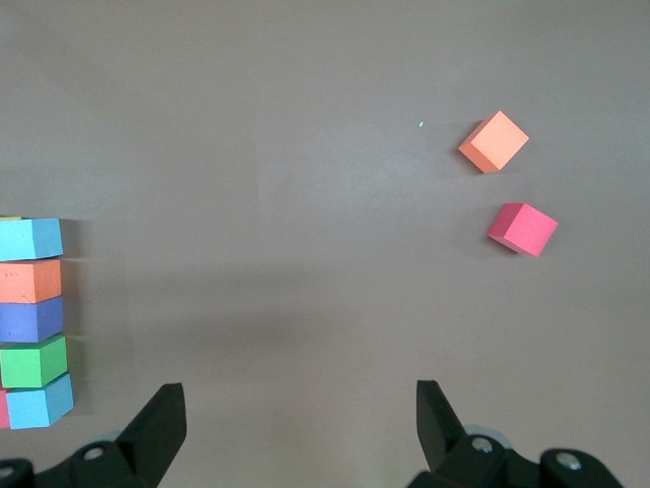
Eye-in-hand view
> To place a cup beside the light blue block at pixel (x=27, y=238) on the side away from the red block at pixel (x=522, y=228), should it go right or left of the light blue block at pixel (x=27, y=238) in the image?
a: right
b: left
b
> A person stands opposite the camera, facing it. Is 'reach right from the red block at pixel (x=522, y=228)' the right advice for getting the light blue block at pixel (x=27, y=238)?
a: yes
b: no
a
